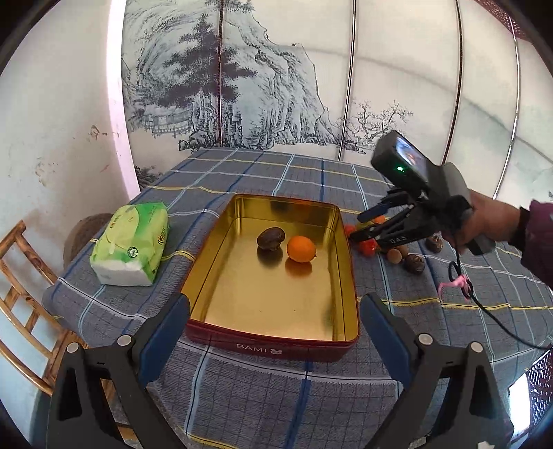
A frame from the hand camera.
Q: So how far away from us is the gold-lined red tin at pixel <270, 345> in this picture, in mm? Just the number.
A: 171
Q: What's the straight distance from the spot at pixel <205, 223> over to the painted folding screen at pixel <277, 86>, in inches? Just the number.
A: 25.2
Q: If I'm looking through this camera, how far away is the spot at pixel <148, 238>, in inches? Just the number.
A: 10.0
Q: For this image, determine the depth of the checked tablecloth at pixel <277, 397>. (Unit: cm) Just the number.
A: 15.8
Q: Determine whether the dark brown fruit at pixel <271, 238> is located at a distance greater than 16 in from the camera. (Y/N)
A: N.
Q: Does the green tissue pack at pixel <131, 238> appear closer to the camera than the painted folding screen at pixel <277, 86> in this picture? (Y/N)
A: Y.
